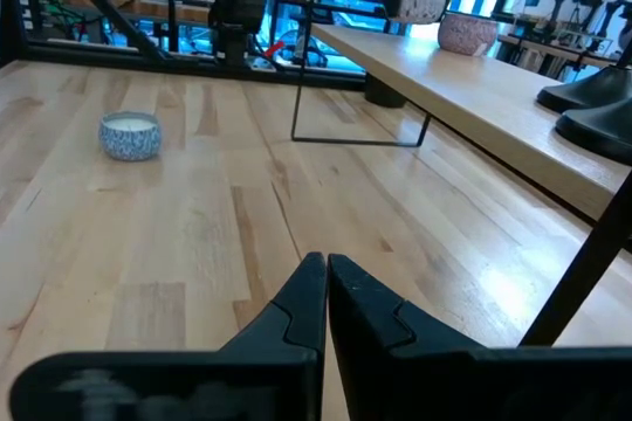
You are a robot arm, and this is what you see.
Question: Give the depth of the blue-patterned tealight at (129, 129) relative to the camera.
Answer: Its depth is about 38.5 centimetres.

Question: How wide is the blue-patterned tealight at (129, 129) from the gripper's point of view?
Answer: About 5.7 centimetres, judging by the image.

